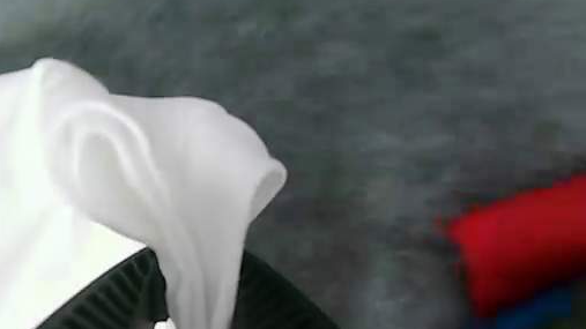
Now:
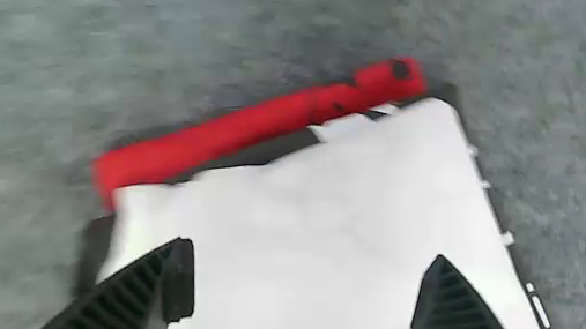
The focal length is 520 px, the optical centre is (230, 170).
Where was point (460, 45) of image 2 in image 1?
out of view
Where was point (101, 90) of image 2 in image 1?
[432, 132]
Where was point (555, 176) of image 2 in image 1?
out of view
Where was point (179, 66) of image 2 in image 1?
[534, 98]
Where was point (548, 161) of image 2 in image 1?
out of view
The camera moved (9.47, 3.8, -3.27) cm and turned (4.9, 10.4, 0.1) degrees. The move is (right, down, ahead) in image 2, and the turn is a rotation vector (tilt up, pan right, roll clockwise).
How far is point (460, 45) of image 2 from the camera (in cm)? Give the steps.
Match in image 1: out of view, so can't triangulate
Depth ≈ 24.7 cm
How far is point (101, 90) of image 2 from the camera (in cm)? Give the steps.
Match in image 1: (432, 132)
Lens distortion: small
Without the rotation = (432, 132) rotated by (-4.9, -10.4, -0.1) degrees = (329, 177)
Parallax in x = 329 − 101 = 228 px
Pixels from centre = 329 − 230 = 99 px
Depth = (focal length × move right − pixels from centre × move ahead) / parallax = (520 × 9.47 − 99 × (-3.27)) / 228 = (4924.4 − (-323.73)) / 228 = 5248.13 / 228 = 23.0 cm
